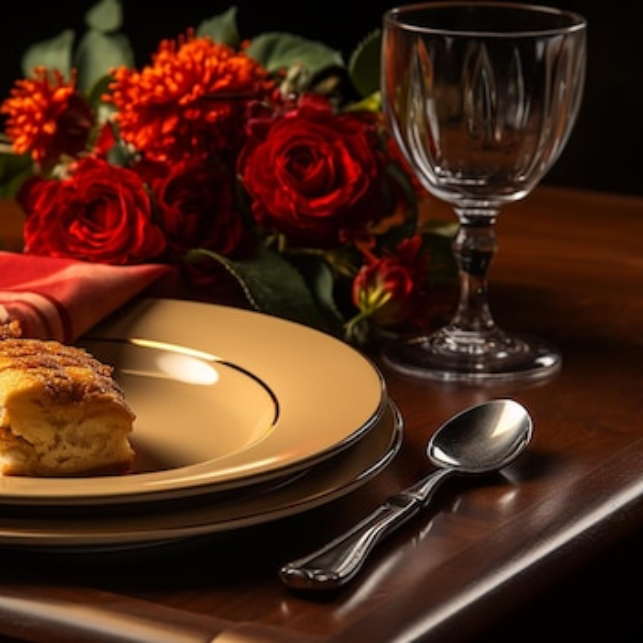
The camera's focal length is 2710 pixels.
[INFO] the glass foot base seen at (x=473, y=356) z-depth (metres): 1.314
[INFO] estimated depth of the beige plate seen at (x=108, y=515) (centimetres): 105.4
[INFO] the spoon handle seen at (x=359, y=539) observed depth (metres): 1.056
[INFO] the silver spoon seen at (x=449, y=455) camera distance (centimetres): 115.4
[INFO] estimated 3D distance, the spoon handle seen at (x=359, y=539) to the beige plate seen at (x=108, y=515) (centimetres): 9.8
